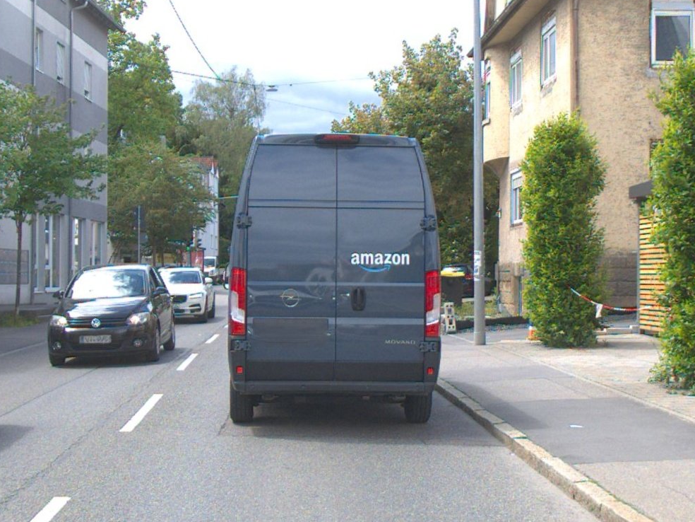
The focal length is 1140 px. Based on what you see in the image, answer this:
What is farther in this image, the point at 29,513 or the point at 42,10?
the point at 42,10

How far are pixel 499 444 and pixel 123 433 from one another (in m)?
3.45

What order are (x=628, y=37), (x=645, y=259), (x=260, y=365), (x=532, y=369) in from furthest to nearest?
(x=628, y=37) → (x=645, y=259) → (x=532, y=369) → (x=260, y=365)

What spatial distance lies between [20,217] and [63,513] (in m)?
23.7

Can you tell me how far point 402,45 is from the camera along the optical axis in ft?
135

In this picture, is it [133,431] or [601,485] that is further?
[133,431]

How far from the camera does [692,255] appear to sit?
1289 cm

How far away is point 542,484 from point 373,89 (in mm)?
33647

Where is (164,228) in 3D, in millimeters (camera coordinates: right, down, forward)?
(-9963, -1718, 61978)

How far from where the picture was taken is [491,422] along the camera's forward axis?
11236mm

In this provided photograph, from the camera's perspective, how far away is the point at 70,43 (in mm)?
41442

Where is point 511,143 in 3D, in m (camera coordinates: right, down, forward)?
(4.80, -3.27, 33.58)

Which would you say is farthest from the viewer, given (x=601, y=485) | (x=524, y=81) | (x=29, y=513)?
(x=524, y=81)

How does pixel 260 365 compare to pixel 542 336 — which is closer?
pixel 260 365

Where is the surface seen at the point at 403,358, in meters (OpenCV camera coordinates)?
(0.52, 0.86, 10.49)

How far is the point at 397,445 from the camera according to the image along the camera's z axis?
10.2 m

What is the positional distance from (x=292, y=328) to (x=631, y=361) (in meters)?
7.57

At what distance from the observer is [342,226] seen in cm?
1047

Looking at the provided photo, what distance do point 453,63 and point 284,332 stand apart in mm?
32250

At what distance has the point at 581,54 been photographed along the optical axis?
26806 mm

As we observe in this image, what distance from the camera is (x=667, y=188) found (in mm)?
12955

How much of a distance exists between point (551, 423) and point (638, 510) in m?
3.81

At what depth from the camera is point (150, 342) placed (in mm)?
18125
